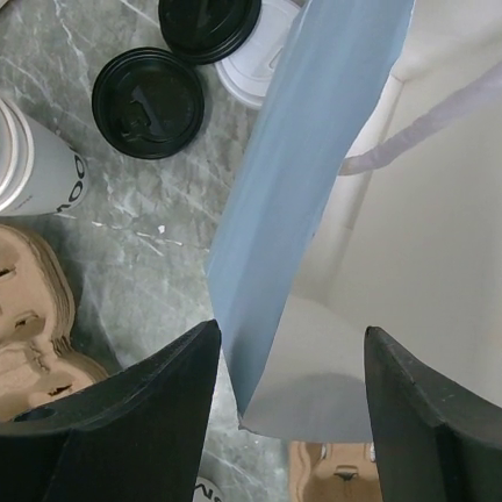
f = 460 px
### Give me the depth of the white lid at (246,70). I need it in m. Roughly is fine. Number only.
0.37

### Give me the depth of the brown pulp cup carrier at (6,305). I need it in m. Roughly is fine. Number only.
0.38

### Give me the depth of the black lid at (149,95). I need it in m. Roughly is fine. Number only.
0.38

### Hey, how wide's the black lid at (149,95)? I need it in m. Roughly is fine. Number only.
0.09

